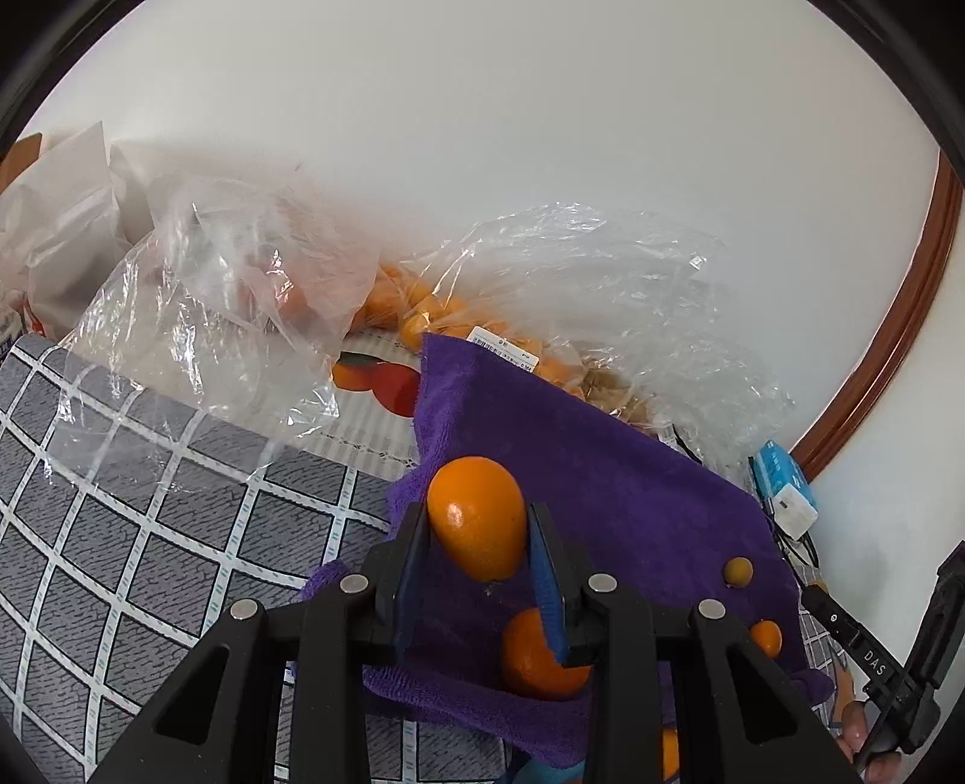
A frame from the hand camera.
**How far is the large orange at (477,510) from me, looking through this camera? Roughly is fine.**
About 103 mm

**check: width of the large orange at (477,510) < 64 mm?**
Yes

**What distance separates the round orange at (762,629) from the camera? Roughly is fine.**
About 184 mm

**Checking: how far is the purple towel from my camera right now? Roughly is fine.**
About 257 mm

